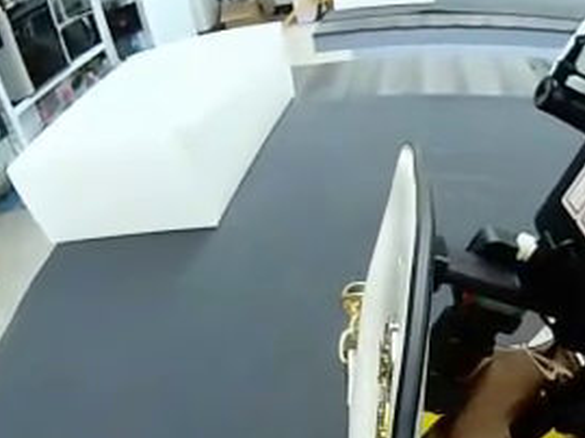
Determine whether point x=120, y=137 or point x=449, y=16 is closer to the camera. -> Point x=120, y=137
How far away does point x=63, y=196 sit from the point where this was shot in centimeters? -> 58.7 cm
Which is farther from the spot the photo was taken from, point x=128, y=152 or point x=388, y=18? -> Point x=388, y=18
Point x=18, y=387 or point x=475, y=27, farther from camera? -> Point x=475, y=27
What is the Euclidean distance between point x=120, y=137 and point x=449, y=16 in centimeters? -> 102.4 cm
Using depth, how far is point x=18, y=387 from point x=388, y=18 in centimeters? -> 121.8 cm
What distance is there between point x=128, y=152 and point x=475, y=27 in centimeters? -> 95.5 cm
